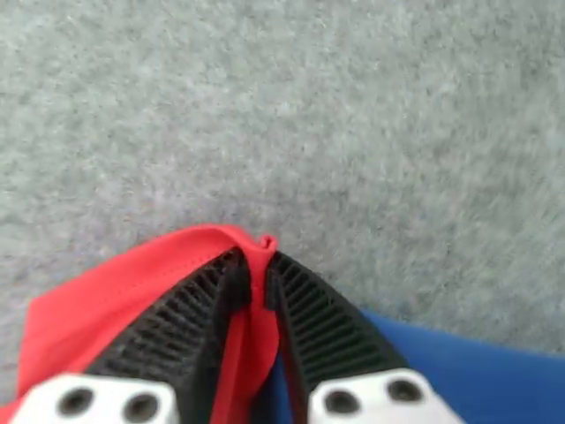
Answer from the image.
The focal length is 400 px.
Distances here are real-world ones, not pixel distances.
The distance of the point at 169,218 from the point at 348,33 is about 3.9 inches.
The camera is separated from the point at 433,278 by 5.9 inches.
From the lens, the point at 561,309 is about 5.9 inches away.
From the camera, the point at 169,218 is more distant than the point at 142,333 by 2.2 inches.
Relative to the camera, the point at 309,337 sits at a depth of 3.7 inches.
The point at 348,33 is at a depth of 6.1 inches.
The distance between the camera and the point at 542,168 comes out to 6.0 inches.
